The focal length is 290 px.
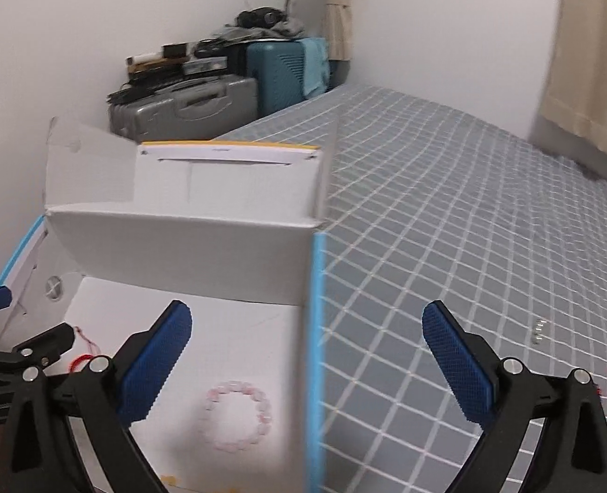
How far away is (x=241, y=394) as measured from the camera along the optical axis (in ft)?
0.814

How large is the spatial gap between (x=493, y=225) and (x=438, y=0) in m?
0.927

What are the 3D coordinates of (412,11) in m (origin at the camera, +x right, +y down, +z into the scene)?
(0.430, -0.923, 0.792)

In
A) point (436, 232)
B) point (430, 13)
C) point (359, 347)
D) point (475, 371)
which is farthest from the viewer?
point (430, 13)

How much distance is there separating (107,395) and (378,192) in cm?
56.5

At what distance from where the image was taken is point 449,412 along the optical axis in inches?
9.24

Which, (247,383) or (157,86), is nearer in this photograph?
(247,383)

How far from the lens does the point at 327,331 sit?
1.021ft

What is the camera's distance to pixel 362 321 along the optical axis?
32.3 cm

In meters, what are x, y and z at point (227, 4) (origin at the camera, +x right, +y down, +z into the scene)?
(-0.301, -0.912, 0.776)

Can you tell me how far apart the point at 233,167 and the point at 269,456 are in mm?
419

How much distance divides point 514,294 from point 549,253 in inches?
8.34

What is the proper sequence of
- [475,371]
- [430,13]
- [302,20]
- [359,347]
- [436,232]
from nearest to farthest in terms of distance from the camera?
[475,371] < [359,347] < [436,232] < [430,13] < [302,20]

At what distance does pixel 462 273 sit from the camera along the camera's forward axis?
0.393m

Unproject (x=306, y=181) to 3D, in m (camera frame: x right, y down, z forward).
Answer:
(0.005, -0.106, 0.464)

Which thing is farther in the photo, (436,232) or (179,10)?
(179,10)

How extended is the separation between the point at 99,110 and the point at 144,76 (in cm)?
19.5

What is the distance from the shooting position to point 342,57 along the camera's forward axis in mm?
990

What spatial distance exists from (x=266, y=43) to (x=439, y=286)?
0.905 meters

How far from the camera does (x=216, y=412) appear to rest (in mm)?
233

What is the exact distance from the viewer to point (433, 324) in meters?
0.101

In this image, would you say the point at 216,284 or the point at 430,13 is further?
the point at 430,13

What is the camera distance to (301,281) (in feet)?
0.963
